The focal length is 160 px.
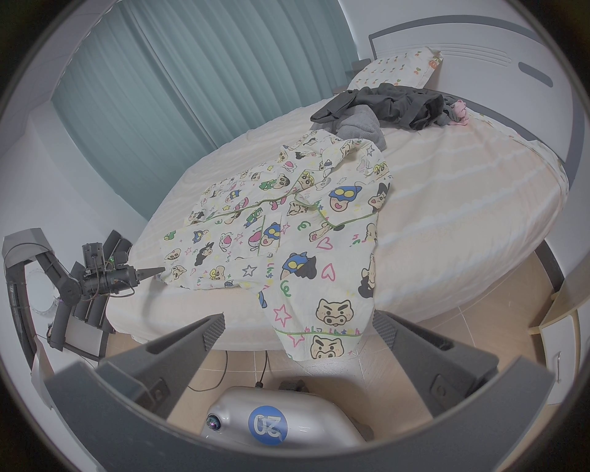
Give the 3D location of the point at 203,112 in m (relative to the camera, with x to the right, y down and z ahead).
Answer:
(-0.887, -1.200, 1.162)

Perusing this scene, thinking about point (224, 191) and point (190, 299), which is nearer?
point (190, 299)

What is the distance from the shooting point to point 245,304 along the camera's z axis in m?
0.23

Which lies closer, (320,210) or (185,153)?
(320,210)

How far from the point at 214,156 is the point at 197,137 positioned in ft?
1.94

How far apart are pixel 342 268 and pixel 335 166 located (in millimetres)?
249

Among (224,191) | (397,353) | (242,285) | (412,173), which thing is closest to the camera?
(397,353)

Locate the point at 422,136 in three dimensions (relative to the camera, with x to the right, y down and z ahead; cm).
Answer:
(34.1, -26.5, 30.5)

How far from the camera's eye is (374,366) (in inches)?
15.56

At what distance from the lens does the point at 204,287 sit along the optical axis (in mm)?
273

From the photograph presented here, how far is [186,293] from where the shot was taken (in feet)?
0.94

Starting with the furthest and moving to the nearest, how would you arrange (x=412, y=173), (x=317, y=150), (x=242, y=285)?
(x=317, y=150) → (x=412, y=173) → (x=242, y=285)

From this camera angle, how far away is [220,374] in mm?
531

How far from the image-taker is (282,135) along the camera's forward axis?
665 millimetres

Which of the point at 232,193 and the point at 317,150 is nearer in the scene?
the point at 317,150

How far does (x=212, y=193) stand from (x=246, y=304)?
491 mm

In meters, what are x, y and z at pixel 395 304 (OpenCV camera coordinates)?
(0.129, 0.086, 0.172)

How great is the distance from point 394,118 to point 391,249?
0.42 metres

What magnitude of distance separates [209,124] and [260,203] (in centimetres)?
157.9

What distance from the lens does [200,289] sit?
277 mm

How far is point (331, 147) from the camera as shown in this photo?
1.169ft

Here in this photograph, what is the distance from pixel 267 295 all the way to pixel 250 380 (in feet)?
1.88

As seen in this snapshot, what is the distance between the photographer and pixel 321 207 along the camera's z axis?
0.806 feet
